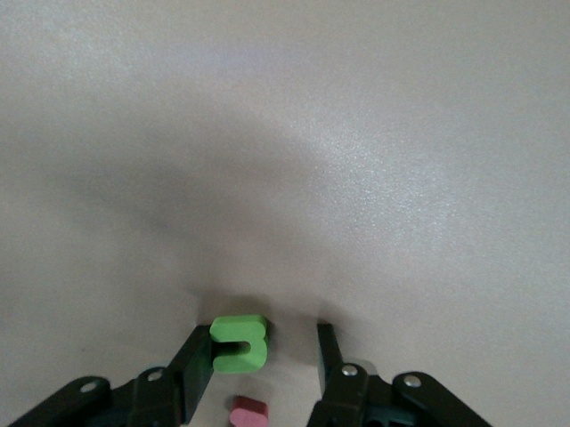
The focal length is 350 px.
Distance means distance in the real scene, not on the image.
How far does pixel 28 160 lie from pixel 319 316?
0.141 m

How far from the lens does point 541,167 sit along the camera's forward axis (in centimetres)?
14.6

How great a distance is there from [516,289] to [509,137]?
0.067 m

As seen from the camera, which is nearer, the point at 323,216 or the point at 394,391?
the point at 394,391

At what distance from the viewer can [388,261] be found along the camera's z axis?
15.0 cm

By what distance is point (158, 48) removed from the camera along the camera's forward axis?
13.9cm

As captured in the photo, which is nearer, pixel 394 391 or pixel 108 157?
pixel 394 391

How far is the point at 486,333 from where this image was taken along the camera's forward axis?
154 mm

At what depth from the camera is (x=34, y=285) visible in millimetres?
150

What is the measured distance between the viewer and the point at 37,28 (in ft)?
0.451

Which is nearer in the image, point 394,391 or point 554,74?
point 394,391

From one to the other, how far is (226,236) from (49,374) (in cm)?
10.4

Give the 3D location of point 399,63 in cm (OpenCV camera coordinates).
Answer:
(4.6, -6.2, 14.0)

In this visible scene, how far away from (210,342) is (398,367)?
0.085 meters

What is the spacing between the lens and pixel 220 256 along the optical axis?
0.489ft

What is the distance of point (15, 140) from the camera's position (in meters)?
0.142

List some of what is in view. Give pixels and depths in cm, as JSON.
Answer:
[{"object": "green letter", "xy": [255, 343], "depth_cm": 14.5}]

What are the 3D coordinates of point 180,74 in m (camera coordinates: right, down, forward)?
(-0.044, -0.058, 0.140)
